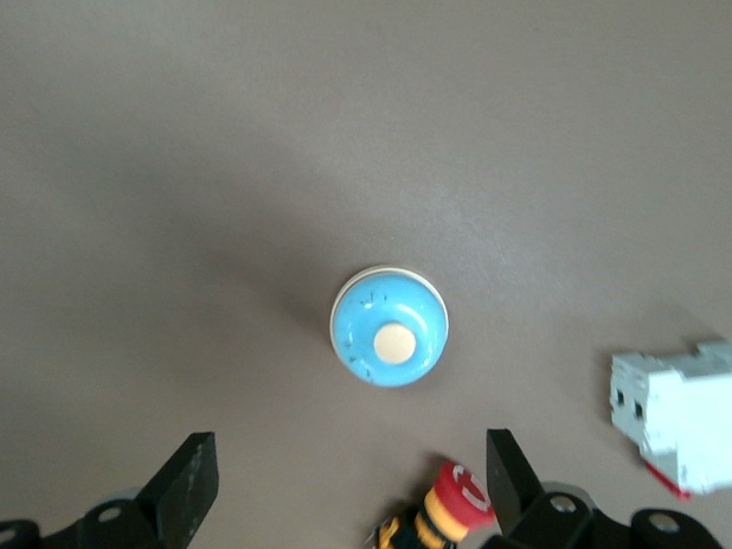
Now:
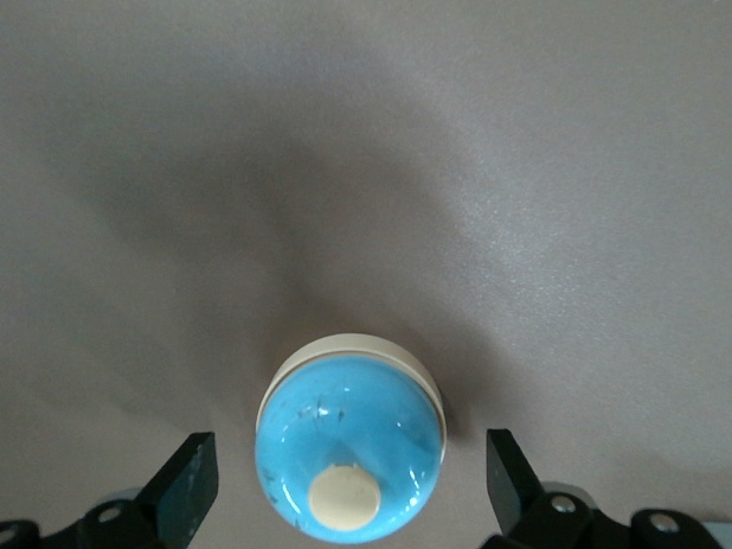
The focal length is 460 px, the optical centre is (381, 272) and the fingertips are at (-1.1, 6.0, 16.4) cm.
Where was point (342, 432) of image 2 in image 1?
[388, 306]
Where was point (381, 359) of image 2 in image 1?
[401, 273]
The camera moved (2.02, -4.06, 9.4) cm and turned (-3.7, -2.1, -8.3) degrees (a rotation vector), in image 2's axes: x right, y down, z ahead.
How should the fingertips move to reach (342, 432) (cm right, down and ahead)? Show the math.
Match in image 1: (388, 306)
Lens distortion: small
With the camera's turn undone = (388, 306) rotated by (3.7, 2.1, 8.3) degrees = (402, 278)
Disparity in y = 278 - 432 = -154 px
Pixels from centre = 278 - 272 = 6 px
Depth = (focal length * move down - pixels from centre * move ahead) / disparity = (460 * (-4.06) - 6 * 9.4) / (-154) = (-1867.6 - 56.4) / (-154) = -1924 / (-154) = 12.5 cm
Right of the camera = (x - centre x) * depth / focal length = (342 - 381) * 12.5 / 460 = -1.1 cm
Down from the camera = (y - centre y) * depth / focal length = (432 - 272) * 12.5 / 460 = 4.3 cm
From the fingertips = (right, down, depth) - fingertips = (-1.1, 4.3, 12.5) - (-1.1, 6.0, 16.4) = (0.0, -1.7, -3.9) cm
Between the fingers? no
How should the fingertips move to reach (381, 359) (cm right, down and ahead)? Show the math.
Match in image 1: (401, 273)
Lens distortion: small
With the camera's turn undone = (401, 273) rotated by (3.7, 2.1, 8.3) degrees = (420, 247)
Disparity in y = 247 - 359 = -112 px
Pixels from centre = 247 - 272 = -25 px
Depth = (focal length * move down - pixels from centre * move ahead) / disparity = (460 * (-4.06) - (-25) * 9.4) / (-112) = (-1867.6 - (-235)) / (-112) = -1632.6 / (-112) = 14.6 cm
Right of the camera = (x - centre x) * depth / focal length = (381 - 381) * 14.6 / 460 = 0.0 cm
Down from the camera = (y - centre y) * depth / focal length = (359 - 272) * 14.6 / 460 = 2.8 cm
From the fingertips = (right, down, depth) - fingertips = (0.0, 2.8, 14.6) - (-1.1, 6.0, 16.4) = (1.1, -3.2, -1.8) cm
Between the fingers? no
